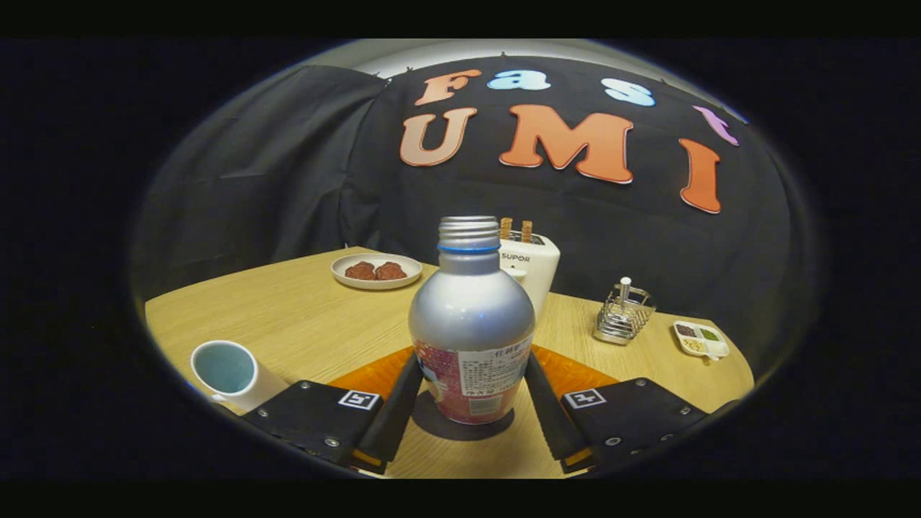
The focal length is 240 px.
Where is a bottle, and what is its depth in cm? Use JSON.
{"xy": [471, 324], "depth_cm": 9.6}
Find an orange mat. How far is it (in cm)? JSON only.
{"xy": [575, 374], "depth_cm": 9.9}
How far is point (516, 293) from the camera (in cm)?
10.8
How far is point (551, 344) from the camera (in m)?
0.325
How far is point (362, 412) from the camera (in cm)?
6.3
